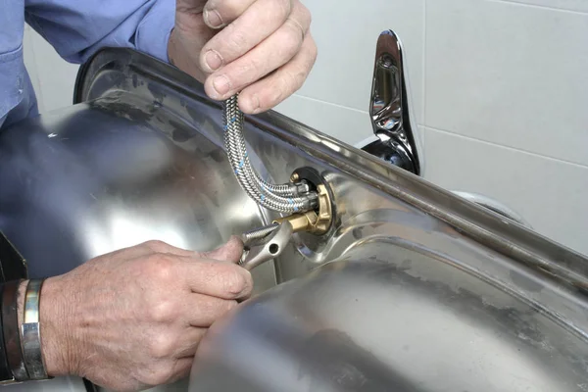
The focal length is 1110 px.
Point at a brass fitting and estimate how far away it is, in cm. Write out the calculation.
Location: (313, 217)
Edges: (294, 229), (330, 203)
Size in pixels = √((330 - 294)² + (229 - 203)²) = 44 px
Actual size ≈ 3.7 cm
Distance from the camera = focal length × actual size / size in pixels = 1110 × 3.7 / 44 = 93.3 cm
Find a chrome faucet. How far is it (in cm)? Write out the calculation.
Location: (392, 108)
Edges: (384, 31), (400, 167)
Size in pixels = √((400 - 384)² + (167 - 31)²) = 137 px
Actual size ≈ 12.1 cm
Distance from the camera = focal length × actual size / size in pixels = 1110 × 12.1 / 137 = 98.0 cm
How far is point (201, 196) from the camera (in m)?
0.981
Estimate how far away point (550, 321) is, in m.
0.782
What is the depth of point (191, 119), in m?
1.054
